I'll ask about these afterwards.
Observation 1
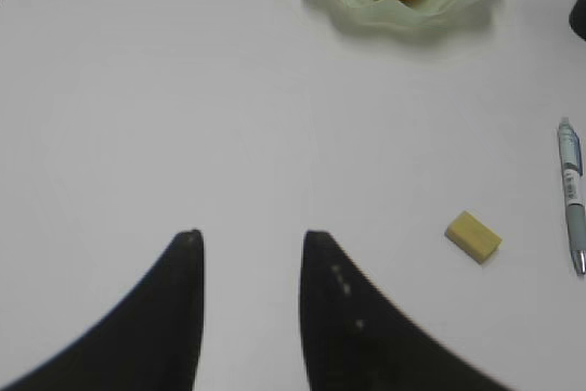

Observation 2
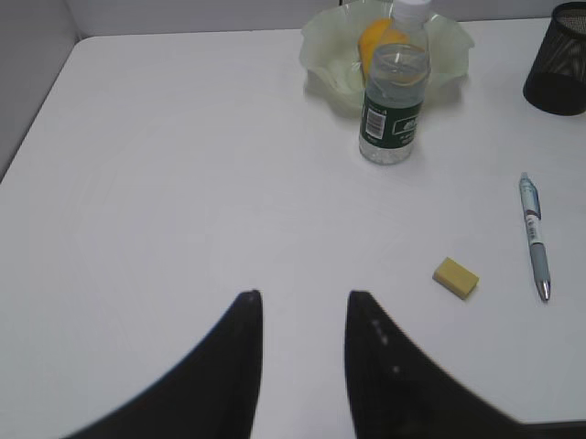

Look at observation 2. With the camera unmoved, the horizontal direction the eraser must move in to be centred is left.
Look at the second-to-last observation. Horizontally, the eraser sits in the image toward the right.
